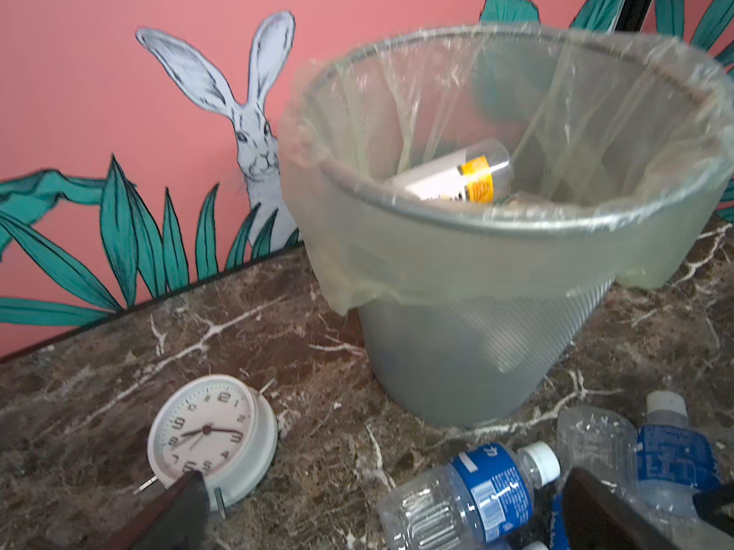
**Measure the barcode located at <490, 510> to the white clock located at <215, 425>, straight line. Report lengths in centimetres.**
26.1

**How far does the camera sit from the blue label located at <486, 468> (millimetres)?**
299

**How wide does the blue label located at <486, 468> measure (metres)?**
0.043

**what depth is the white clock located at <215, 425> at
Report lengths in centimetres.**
35.5

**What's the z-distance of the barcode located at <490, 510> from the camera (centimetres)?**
28.4

